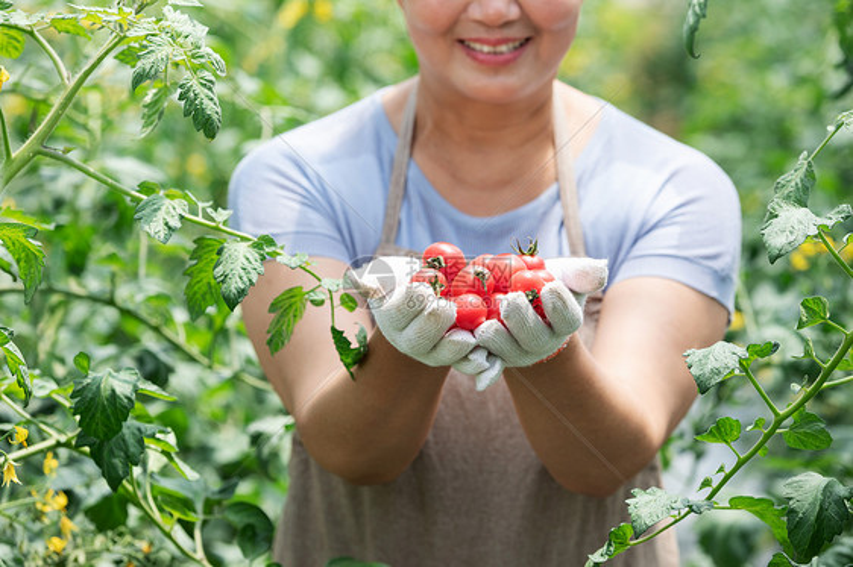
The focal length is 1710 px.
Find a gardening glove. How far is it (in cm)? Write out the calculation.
Position in the image: (556, 308)
Opposite edges: (497, 355), (604, 261)
Size in pixels = √((604 − 497)² + (355 − 261)²) = 142 px
Physical size ≈ 11.3 cm
Depth = focal length × physical size ÷ size in pixels = 1710 × 11.3 ÷ 142 = 136.1 cm
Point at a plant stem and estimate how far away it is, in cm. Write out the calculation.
Position in the image: (131, 191)
Opposite edges: (38, 150), (254, 238)
Size in pixels = √((254 − 38)² + (238 − 150)²) = 233 px
Physical size ≈ 18.9 cm
Depth = focal length × physical size ÷ size in pixels = 1710 × 18.9 ÷ 233 = 138.7 cm
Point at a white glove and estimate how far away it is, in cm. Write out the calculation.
Position in the image: (410, 311)
Opposite edges: (365, 266), (459, 360)
Size in pixels = √((459 − 365)² + (360 − 266)²) = 133 px
Physical size ≈ 10.6 cm
Depth = focal length × physical size ÷ size in pixels = 1710 × 10.6 ÷ 133 = 136.3 cm
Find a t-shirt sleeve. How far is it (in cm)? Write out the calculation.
Position in the image: (691, 232)
Opposite edges: (682, 282), (705, 156)
Size in pixels = √((705 − 682)² + (282 − 156)²) = 128 px
Physical size ≈ 12.6 cm
Depth = focal length × physical size ÷ size in pixels = 1710 × 12.6 ÷ 128 = 168.3 cm
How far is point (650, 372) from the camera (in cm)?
160.4
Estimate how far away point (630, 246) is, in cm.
169.2
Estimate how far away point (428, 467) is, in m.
1.715
